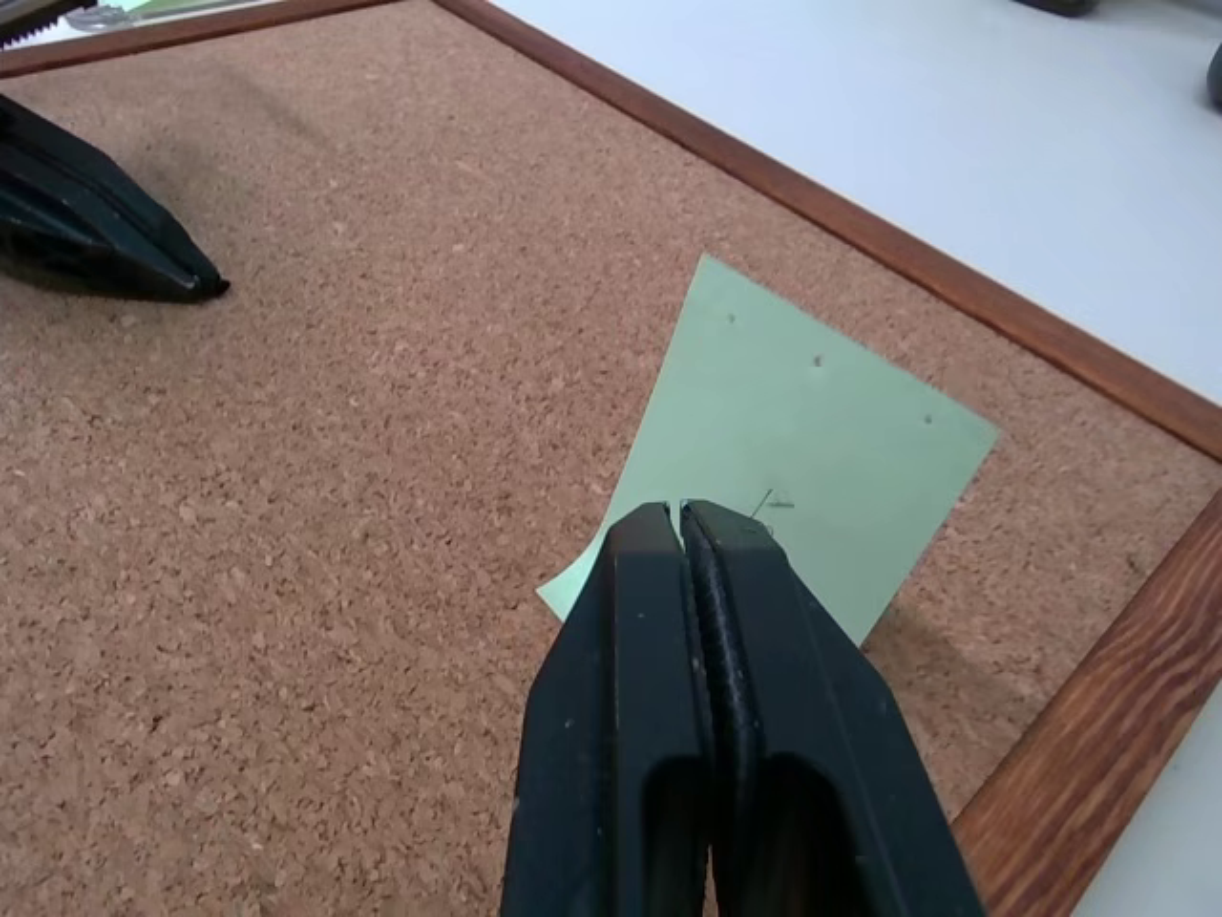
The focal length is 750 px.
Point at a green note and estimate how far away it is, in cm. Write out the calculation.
Pixel: (802, 421)
Edges: (637, 438), (897, 591)
Size in the image = √((897 - 637)² + (591 - 438)²) = 302 px
Physical size ≈ 4.5 cm
Distance = focal length · physical size / size in the image = 750 · 4.5 / 302 = 11.2 cm
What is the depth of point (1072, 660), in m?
0.140
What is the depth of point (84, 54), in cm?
28.0
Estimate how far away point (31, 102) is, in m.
0.254
